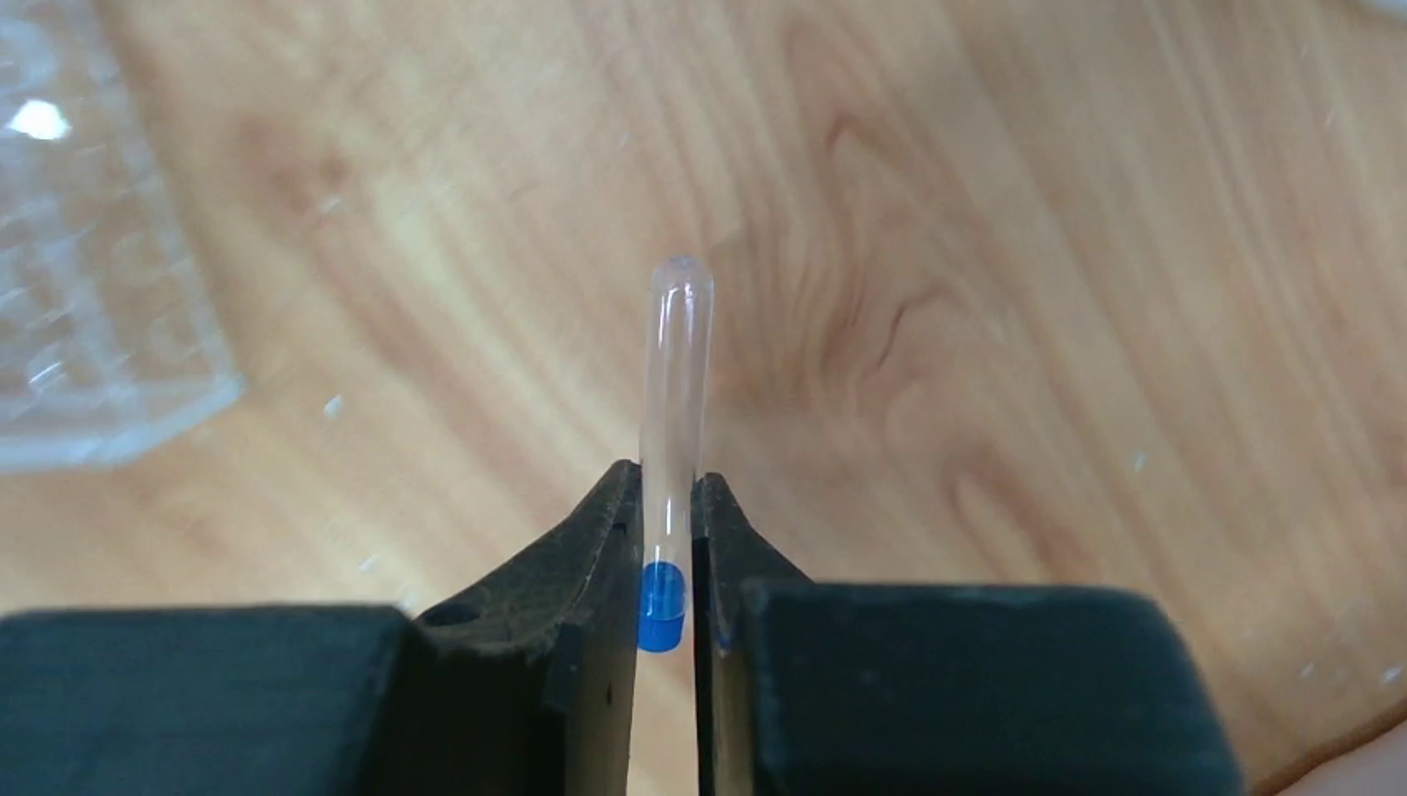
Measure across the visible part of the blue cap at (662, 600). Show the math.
Actual span ≈ 2.0 cm
Edge pixels: (659, 653), (665, 563)
Span in the image = √((665 − 659)² + (653 − 563)²) = 90 px
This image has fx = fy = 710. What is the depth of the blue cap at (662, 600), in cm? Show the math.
Distance from the camera = focal length × actual span ÷ span in the image = 710 × 2.0 ÷ 90 = 15.8 cm
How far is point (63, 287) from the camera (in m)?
0.17
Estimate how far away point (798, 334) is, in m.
0.16
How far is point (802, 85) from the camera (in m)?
0.14
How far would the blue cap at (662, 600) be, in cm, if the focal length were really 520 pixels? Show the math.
Distance from the camera = focal length × actual span ÷ span in the image = 520 × 2.0 ÷ 90 = 11.6 cm
